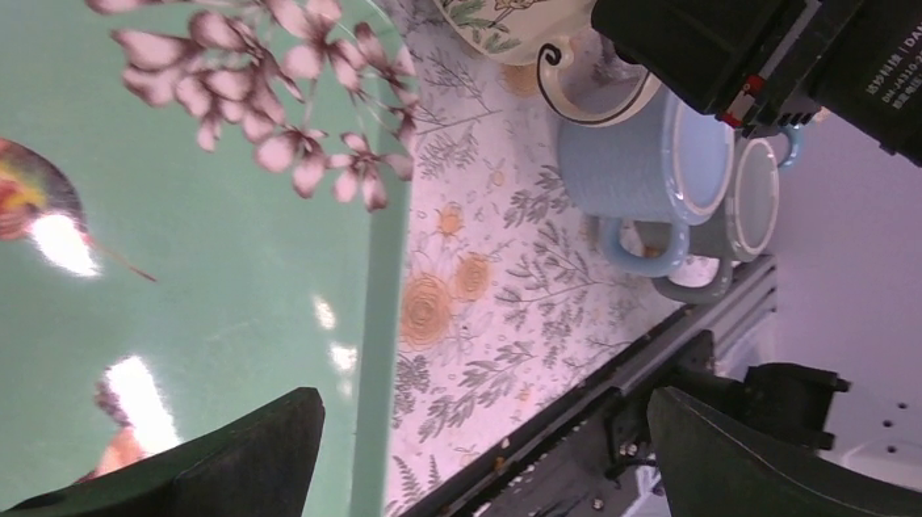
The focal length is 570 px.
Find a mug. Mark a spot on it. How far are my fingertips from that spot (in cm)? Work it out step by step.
Where the fingertips would meet: at (488, 392), depth ≈ 14.9 cm
Mug: at (646, 169), depth ≈ 34.2 cm
Ahead = object depth − fingertip depth = 34.2 − 14.9 = 19.3 cm
Right of the fingertips ≈ 9.3 cm
Down from the fingertips ≈ -11.1 cm
Straight-line distance = √(ahead² + right² + down²) = √(19.3² + 9.3² + (-11.1)²) = 24.1 cm
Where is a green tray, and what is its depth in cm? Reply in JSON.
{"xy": [151, 121], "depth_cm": 20.9}
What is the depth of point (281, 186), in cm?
24.8
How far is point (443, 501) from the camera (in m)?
0.35
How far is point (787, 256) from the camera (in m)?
0.73
